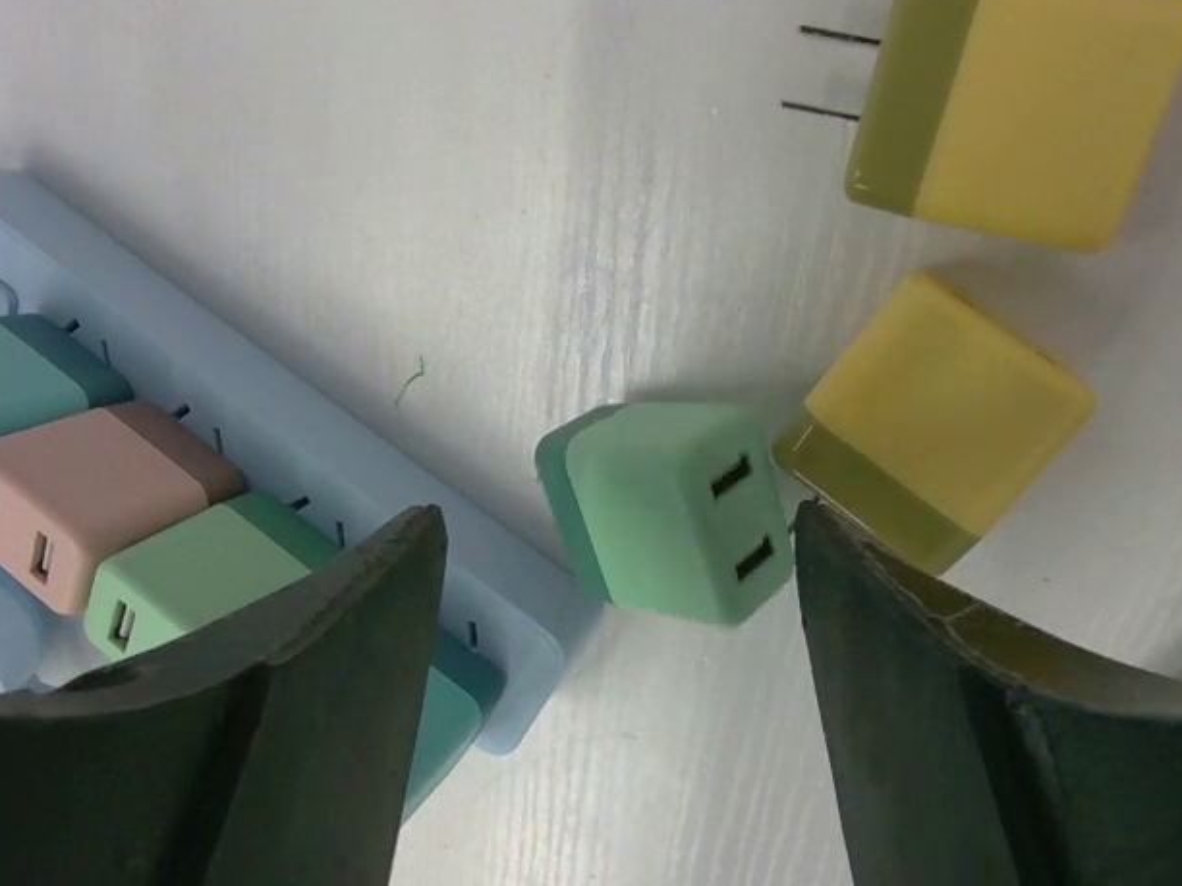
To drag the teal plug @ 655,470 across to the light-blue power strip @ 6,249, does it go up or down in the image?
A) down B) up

B) up

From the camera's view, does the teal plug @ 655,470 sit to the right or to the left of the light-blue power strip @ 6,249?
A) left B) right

B) right

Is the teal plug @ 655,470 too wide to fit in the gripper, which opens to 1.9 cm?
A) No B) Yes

B) Yes

